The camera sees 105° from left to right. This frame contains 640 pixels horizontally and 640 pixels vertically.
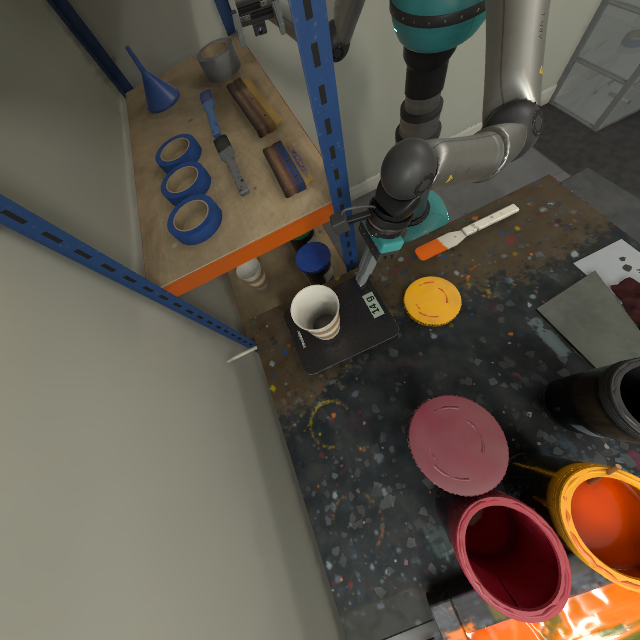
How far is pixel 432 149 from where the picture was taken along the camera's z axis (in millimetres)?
295

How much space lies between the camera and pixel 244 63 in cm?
73.6

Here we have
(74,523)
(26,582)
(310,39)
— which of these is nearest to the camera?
(26,582)

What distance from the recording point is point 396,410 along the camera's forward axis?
467 millimetres

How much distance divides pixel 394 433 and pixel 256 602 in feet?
1.20

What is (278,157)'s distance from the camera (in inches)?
20.35

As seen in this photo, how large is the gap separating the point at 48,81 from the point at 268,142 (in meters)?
0.46

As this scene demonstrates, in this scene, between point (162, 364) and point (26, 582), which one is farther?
point (162, 364)

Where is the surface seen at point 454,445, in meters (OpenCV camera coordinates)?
(0.167, 0.156, 0.301)

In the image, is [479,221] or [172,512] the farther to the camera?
[479,221]

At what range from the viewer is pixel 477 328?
0.49m

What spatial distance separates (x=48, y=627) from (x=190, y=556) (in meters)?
0.16

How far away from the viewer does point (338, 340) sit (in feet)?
1.71

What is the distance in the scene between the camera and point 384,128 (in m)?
1.36

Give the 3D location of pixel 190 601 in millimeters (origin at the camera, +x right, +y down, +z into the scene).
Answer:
(-167, 363, 313)

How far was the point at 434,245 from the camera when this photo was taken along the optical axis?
567 mm

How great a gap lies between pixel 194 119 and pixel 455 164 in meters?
0.74

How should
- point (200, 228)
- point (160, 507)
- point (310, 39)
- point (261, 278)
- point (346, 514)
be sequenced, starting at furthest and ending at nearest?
point (261, 278) > point (200, 228) > point (346, 514) > point (160, 507) > point (310, 39)

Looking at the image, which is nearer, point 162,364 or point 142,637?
point 142,637

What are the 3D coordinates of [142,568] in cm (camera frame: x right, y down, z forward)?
(-20.5, 28.7, 28.1)

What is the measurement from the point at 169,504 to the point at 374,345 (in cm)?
41.8

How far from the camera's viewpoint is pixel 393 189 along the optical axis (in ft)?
1.03

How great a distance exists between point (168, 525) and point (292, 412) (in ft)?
0.81
